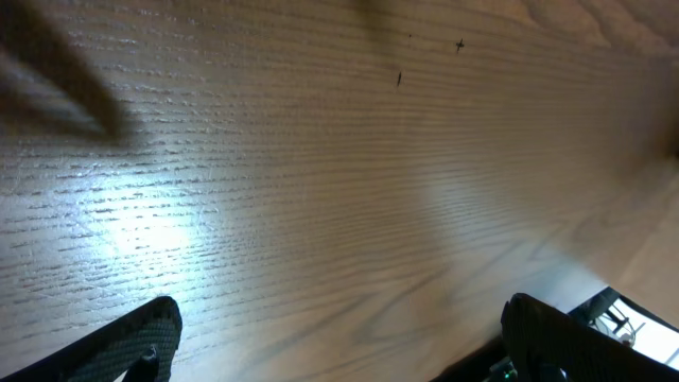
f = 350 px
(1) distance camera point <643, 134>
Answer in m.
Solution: 0.383 metres
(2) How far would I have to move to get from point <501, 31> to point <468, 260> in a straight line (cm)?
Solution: 18.7 centimetres
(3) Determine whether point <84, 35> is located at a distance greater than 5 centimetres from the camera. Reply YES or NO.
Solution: YES
